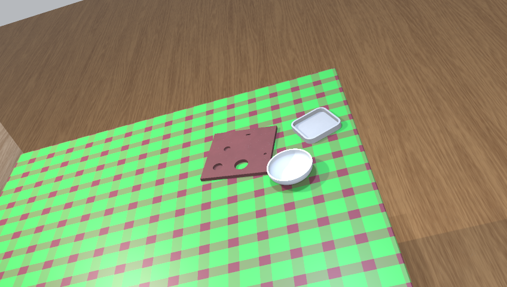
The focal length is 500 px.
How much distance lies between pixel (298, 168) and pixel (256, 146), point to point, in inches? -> around 5.3 inches
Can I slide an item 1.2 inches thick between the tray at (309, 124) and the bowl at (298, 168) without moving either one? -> yes
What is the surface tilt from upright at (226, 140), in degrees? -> around 90 deg
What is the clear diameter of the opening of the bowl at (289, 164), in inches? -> around 3.6 inches
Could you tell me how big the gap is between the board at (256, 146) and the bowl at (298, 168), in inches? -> around 0.4 inches
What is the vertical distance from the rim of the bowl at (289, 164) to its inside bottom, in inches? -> around 1.0 inches
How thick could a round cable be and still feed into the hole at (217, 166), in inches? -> around 0.9 inches
